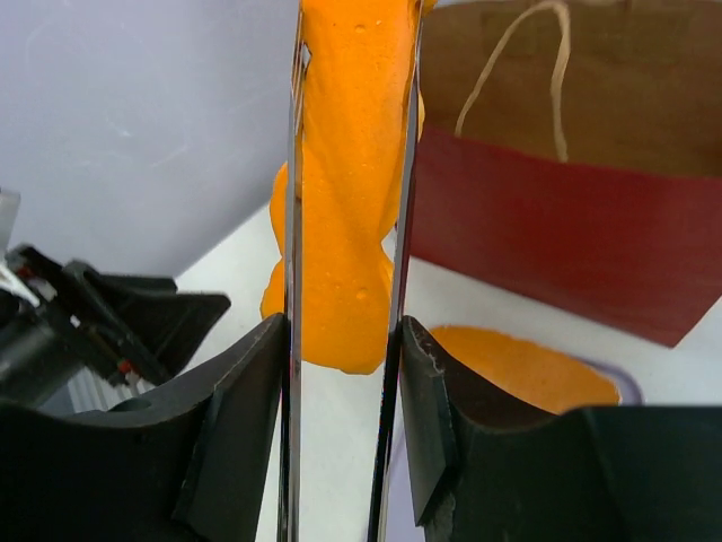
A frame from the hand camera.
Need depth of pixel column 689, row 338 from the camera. around 443 mm
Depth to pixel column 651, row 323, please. around 415 mm
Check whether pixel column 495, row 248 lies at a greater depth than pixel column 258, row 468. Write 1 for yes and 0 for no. 1
